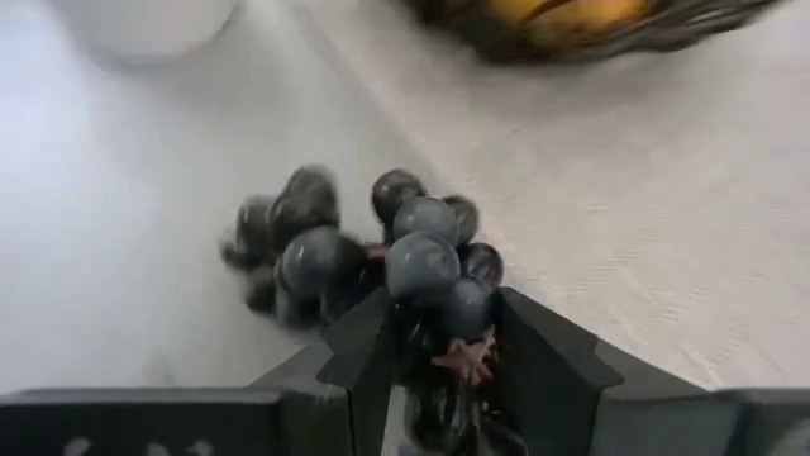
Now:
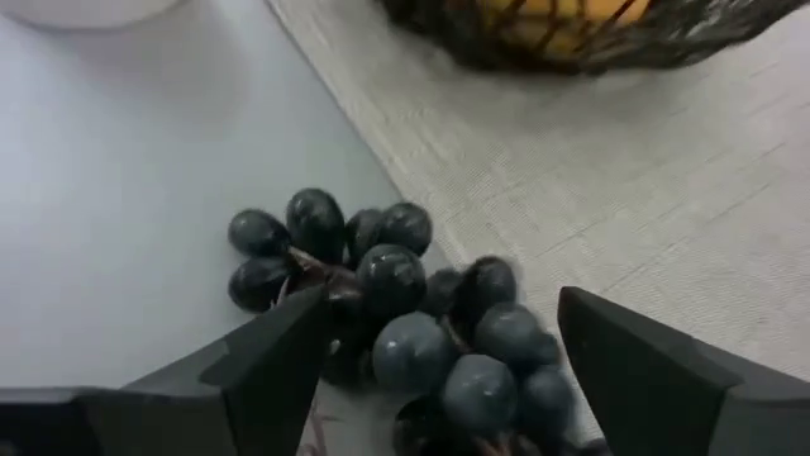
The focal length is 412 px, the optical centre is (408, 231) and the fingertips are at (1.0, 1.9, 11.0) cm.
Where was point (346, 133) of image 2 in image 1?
[389, 132]
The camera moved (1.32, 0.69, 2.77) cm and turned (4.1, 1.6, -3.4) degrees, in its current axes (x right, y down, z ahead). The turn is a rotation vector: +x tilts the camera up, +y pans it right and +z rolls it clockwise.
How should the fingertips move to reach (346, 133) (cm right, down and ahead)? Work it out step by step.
Same point in image 1: (389, 132)
Lens distortion: small
Corrected for the turn = (389, 132) rotated by (-4.1, -1.6, 3.4) degrees = (383, 161)
Disparity in x = 383 - 346 = 37 px
Pixels from centre = 383 - 408 = -25 px
Depth = (focal length × move right - pixels from centre × move ahead) / disparity = (412 × 1.32 - (-25) × 2.77) / 37 = (543.84 - (-69.25)) / 37 = 613.09 / 37 = 16.6 cm
Right of the camera = (x - centre x) × depth / focal length = (346 - 408) × 16.6 / 412 = -2.5 cm
Down from the camera = (y - centre y) × depth / focal length = (133 - 231) × 16.6 / 412 = -3.9 cm
Offset = (right, down, depth) - fingertips = (-2.5, -3.9, 16.6) - (1.0, 1.9, 11.0) = (-3.5, -5.8, 5.6) cm
Between the fingers? no
